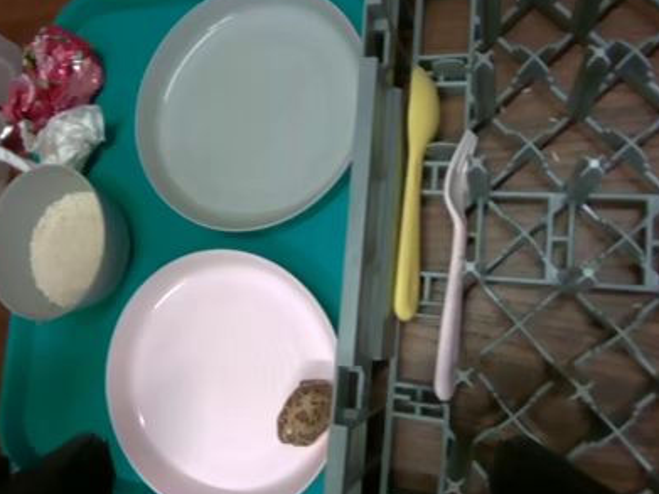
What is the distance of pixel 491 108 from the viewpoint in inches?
13.15

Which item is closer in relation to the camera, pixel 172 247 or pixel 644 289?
pixel 644 289

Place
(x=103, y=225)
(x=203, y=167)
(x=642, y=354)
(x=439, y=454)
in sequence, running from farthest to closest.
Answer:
(x=203, y=167), (x=103, y=225), (x=439, y=454), (x=642, y=354)

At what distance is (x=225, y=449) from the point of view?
0.388 metres

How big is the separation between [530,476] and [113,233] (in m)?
0.375

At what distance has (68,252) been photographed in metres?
0.436

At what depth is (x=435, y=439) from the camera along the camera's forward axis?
0.344 metres

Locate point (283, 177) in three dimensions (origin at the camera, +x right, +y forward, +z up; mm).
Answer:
(-34, 400, 50)

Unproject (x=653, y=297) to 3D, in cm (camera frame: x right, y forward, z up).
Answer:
(18.3, 31.7, -2.9)

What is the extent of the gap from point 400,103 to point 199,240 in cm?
18.5

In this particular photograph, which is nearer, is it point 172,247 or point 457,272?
point 457,272

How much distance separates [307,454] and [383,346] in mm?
108

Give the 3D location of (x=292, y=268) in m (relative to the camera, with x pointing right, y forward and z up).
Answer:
(-0.027, 0.392, -0.016)

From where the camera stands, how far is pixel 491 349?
341 mm

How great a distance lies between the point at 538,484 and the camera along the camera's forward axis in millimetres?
79

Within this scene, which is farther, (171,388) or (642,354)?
(171,388)

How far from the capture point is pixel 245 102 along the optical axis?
0.417 metres

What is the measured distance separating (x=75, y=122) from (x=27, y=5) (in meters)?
0.173

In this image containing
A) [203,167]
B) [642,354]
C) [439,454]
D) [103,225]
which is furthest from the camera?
[203,167]

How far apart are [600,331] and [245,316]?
23.1cm

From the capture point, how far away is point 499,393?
330 millimetres

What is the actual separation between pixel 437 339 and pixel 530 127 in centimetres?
14.6

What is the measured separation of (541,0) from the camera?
1.146 ft
